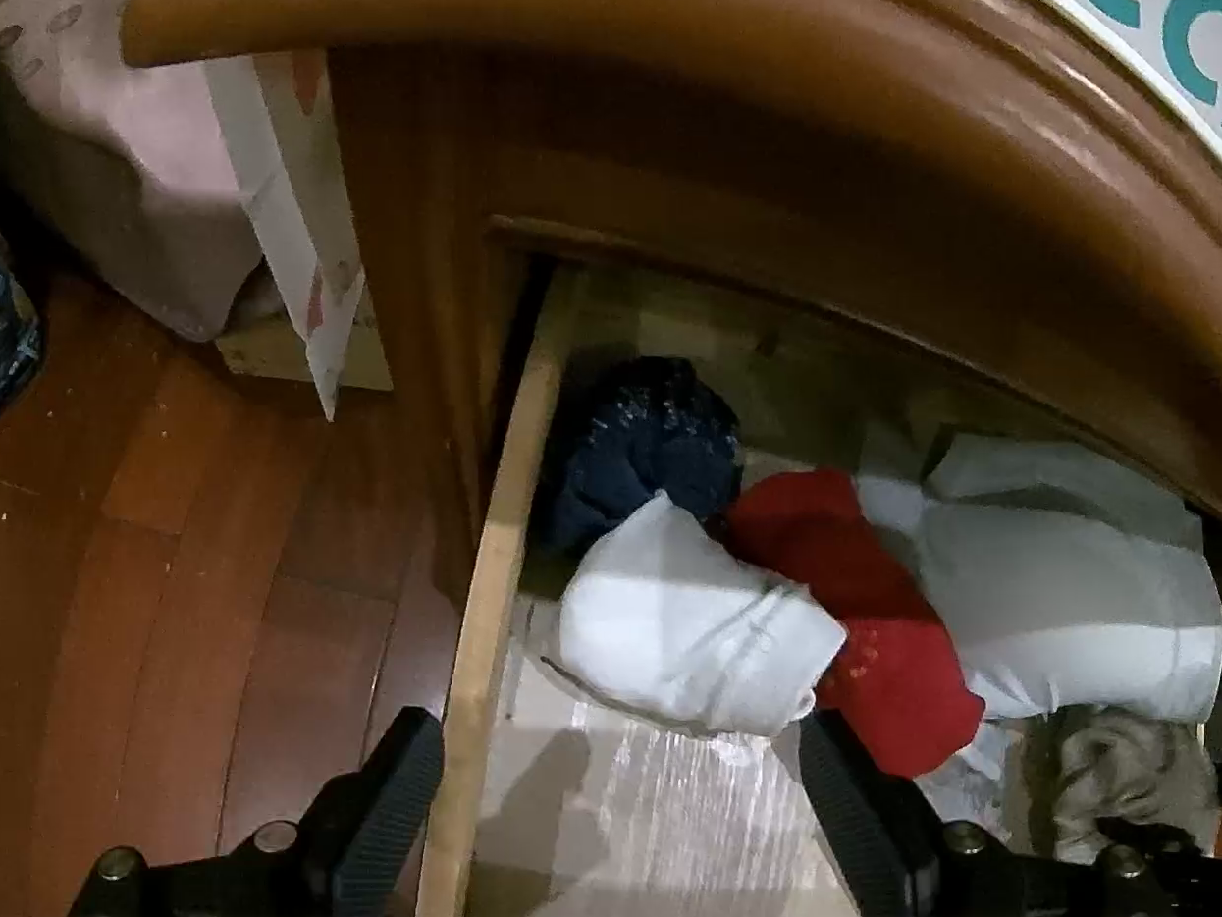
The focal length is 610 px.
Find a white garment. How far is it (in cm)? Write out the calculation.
Location: (669, 626)
Opposite edges: (645, 711), (744, 563)
Size in pixels = √((744 - 645)² + (711 - 563)²) = 178 px
Actual size ≈ 6.1 cm
Distance = focal length · actual size / size in pixels = 610 · 6.1 / 178 = 20.9 cm
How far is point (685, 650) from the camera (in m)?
0.195
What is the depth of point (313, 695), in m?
0.445
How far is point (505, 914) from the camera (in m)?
0.195
